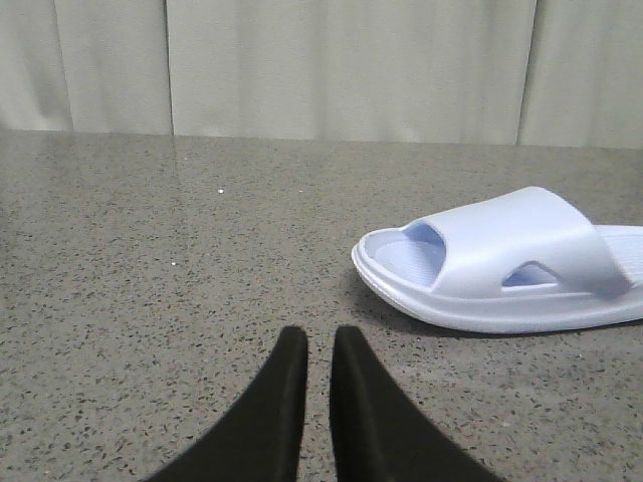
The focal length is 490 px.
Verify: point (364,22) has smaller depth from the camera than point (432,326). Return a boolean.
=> False
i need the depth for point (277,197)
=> 445 mm
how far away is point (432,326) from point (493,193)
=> 237 mm
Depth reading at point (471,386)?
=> 233 mm
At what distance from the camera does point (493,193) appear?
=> 471 mm
